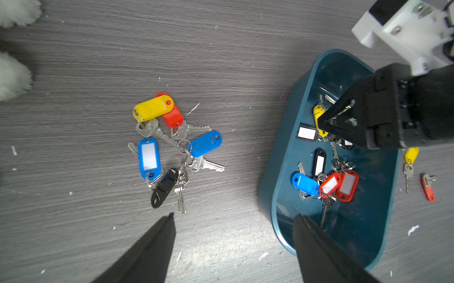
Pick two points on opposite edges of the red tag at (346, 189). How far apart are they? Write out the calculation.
Actual span ≈ 4.9 cm
Edges: (342, 201), (353, 171)
Span in pixels = √((353 − 342)² + (201 − 171)²) = 32 px
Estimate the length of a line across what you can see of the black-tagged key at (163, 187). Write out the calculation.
Actual span ≈ 5.1 cm
Edges: (151, 205), (176, 169)
Span in pixels = √((176 − 151)² + (205 − 169)²) = 44 px
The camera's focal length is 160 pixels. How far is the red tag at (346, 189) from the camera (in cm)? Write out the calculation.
Distance from the camera = focal length × actual span / span in pixels = 160 × 4.9 / 32 = 24.5 cm
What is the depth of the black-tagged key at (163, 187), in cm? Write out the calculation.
Distance from the camera = focal length × actual span / span in pixels = 160 × 5.1 / 44 = 18.5 cm
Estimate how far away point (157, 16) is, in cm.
21.9
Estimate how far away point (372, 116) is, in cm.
13.8
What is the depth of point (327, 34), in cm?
29.8
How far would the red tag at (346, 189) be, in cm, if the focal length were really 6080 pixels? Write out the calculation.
Distance from the camera = focal length × actual span / span in pixels = 6080 × 4.9 / 32 = 931.0 cm
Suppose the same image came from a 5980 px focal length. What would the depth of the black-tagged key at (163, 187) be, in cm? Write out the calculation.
Distance from the camera = focal length × actual span / span in pixels = 5980 × 5.1 / 44 = 693.1 cm
